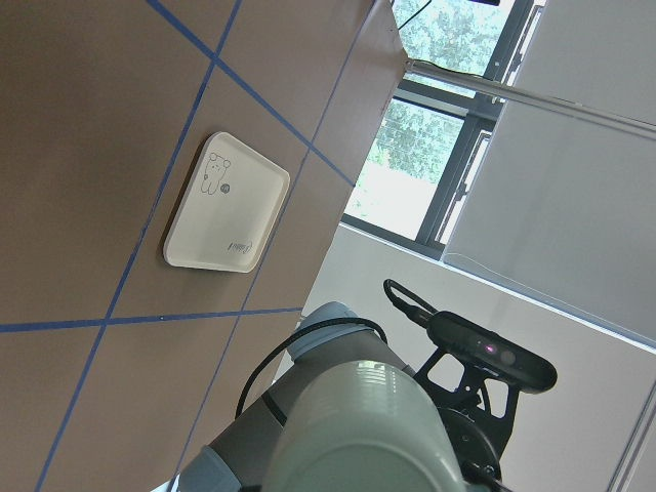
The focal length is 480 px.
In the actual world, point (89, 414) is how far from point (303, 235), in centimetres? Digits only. 63.6
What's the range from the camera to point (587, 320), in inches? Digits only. 84.8
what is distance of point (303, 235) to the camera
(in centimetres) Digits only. 119.8
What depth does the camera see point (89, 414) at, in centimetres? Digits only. 71.1
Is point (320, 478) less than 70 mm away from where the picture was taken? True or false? false
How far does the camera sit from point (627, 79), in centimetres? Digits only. 216.2
